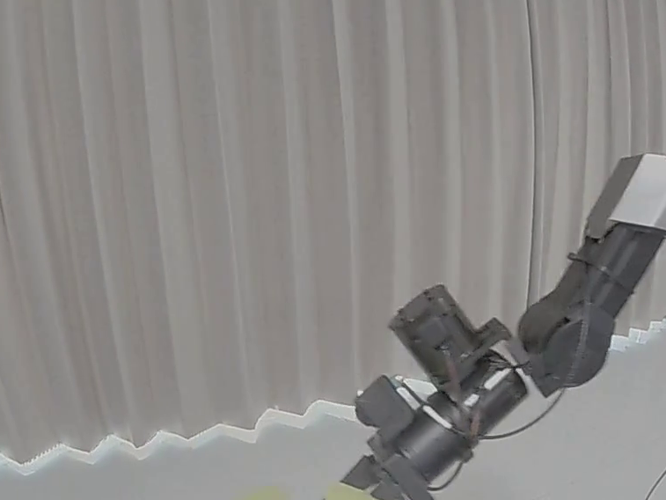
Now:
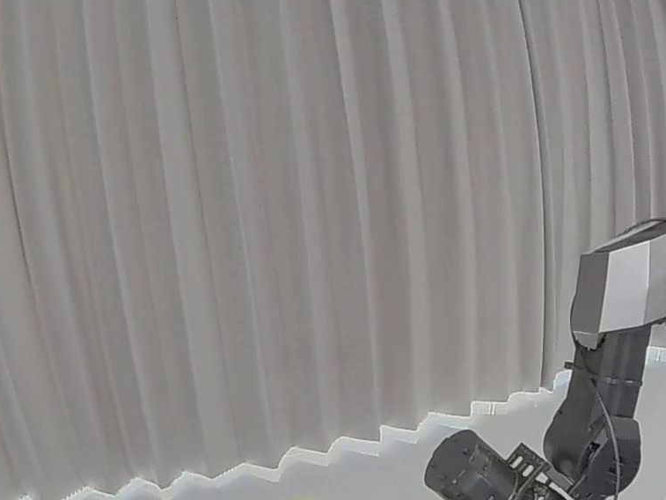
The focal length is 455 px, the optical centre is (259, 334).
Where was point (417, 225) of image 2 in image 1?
[406, 190]
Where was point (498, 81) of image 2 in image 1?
[496, 50]
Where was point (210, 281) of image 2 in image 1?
[192, 237]
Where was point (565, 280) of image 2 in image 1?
[551, 255]
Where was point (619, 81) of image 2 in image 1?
[619, 60]
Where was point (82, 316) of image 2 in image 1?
[59, 269]
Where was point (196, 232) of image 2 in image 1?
[179, 186]
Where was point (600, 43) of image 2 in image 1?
[602, 21]
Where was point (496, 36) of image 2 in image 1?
[497, 4]
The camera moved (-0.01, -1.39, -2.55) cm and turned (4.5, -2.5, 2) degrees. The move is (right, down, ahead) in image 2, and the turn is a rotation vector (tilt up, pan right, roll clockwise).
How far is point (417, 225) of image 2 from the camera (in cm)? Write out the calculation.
Same point in image 1: (406, 190)
Lens distortion: too large to triangulate
Estimated depth ≈ 150.1 cm
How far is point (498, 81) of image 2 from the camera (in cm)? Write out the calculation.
Same point in image 1: (496, 50)
Lens distortion: too large to triangulate
Estimated depth ≈ 148.0 cm
